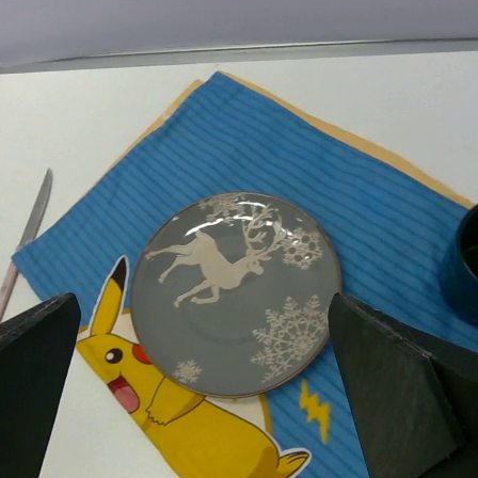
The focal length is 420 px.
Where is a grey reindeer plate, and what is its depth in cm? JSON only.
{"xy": [237, 279], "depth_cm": 43.2}
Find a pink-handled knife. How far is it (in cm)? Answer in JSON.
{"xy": [32, 225], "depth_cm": 55.3}
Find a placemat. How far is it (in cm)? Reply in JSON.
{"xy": [282, 444], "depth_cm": 36.1}
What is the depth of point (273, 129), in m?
0.501
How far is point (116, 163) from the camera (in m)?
0.553
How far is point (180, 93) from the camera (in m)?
0.579
